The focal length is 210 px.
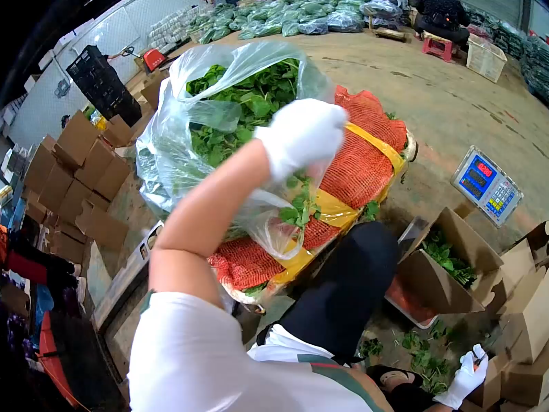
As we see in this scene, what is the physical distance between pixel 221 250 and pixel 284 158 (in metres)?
0.367

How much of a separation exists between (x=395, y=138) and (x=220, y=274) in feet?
1.766

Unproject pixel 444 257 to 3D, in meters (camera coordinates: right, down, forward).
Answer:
(0.452, 0.139, 0.414)

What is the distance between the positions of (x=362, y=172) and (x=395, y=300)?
445 millimetres

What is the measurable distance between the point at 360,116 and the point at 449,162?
0.678 meters

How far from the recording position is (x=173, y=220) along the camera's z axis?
8.94 inches

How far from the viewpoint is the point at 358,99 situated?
1.608 feet

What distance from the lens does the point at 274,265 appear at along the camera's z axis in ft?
1.452

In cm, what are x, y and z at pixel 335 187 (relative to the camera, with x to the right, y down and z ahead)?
(13.2, -4.1, 44.2)

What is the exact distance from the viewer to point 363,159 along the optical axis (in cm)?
44.0

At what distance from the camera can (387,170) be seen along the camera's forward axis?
1.403 ft

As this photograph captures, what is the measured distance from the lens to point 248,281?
0.426m

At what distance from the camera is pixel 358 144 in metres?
0.461

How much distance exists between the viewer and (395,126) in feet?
1.510

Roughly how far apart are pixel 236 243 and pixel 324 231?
208 mm

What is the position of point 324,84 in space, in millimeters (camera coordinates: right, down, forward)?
(114, -304, 449)

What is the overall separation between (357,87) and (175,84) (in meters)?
1.155

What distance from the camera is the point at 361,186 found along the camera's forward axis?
422mm
